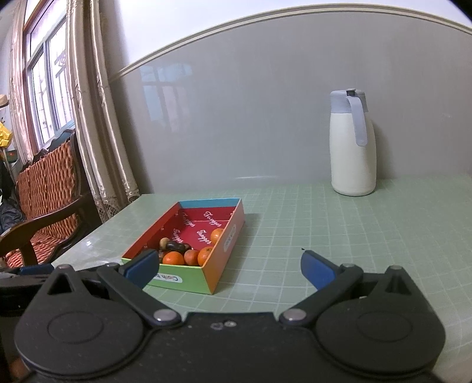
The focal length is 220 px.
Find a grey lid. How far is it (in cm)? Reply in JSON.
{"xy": [339, 104], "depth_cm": 43.7}
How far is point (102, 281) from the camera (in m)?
0.07
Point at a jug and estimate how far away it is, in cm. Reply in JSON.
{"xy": [353, 153], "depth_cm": 45.5}
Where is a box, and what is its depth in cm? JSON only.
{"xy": [189, 222], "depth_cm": 54.6}
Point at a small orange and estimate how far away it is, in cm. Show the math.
Position in the image: (173, 257)
Edges: (163, 257), (184, 258)
Size in the image = sqrt((184 - 163)^2 + (258 - 257)^2) = 21 px
Real size: about 3.7 cm
Distance from the camera = focal length * real size / size in the image = 220 * 3.7 / 21 = 38.8 cm
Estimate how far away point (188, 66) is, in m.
0.63
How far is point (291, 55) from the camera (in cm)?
51.5
